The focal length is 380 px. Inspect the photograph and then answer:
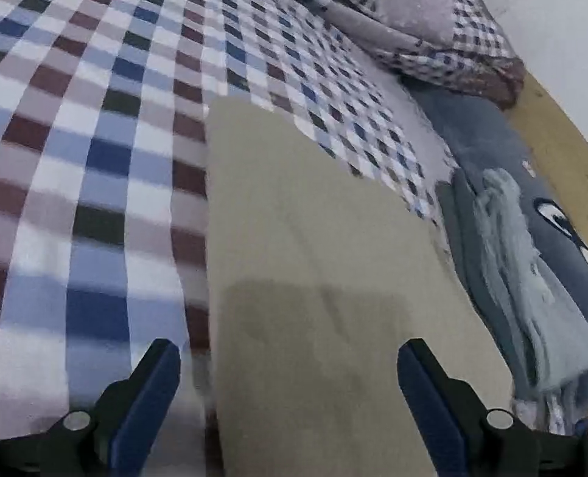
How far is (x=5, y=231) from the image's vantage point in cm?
11.6

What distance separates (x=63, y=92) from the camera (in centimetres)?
18.2

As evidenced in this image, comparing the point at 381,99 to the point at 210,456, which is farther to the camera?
the point at 381,99

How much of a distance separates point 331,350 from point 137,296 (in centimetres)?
10.2

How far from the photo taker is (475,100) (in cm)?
99.9

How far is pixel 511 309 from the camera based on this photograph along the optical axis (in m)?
0.420

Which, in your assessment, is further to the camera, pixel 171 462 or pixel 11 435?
pixel 171 462

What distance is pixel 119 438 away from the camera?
2.53 inches

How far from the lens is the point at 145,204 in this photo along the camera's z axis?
0.182 metres

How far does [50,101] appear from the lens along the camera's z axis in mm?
172

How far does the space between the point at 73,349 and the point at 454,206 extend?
1.774 ft

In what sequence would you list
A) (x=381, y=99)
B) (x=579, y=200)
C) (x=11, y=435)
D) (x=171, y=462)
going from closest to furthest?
1. (x=11, y=435)
2. (x=171, y=462)
3. (x=381, y=99)
4. (x=579, y=200)

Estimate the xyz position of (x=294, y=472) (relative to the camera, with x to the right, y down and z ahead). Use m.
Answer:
(0.001, 0.101, 0.140)

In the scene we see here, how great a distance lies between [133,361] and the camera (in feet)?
0.413

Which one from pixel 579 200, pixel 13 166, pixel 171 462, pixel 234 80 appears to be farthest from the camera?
pixel 579 200

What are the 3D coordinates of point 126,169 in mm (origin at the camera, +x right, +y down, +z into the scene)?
(-90, -38, 186)

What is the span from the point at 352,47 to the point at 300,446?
0.839 metres

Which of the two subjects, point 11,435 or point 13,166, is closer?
point 11,435

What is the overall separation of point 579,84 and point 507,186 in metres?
0.983

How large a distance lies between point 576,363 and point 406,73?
0.852 meters

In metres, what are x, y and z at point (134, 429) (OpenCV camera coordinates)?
(-0.036, 0.043, 0.071)

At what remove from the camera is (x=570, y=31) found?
39.13 inches

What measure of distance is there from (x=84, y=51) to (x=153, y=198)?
137 mm
